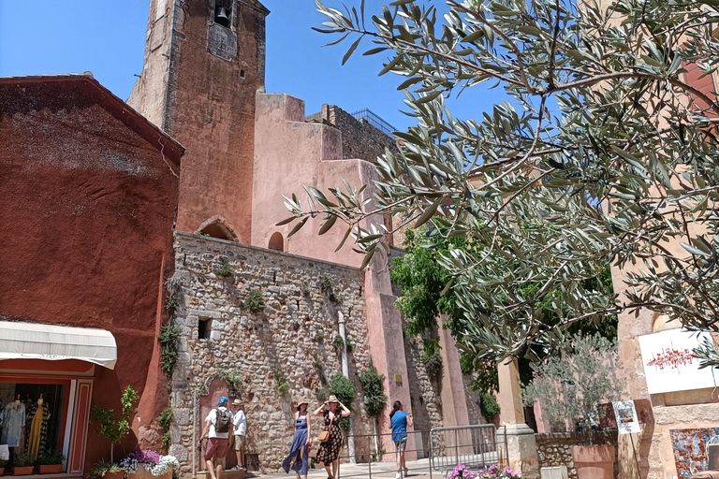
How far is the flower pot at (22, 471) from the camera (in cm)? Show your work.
Edges: (13, 470), (33, 470)
Actual size ≈ 36.0 cm
Apparent size = 33 − 13 = 20 px
Focal length ≈ 590 px
Distance = focal length × actual size / apparent size = 590 × 36.0 / 20 = 1062.0 cm
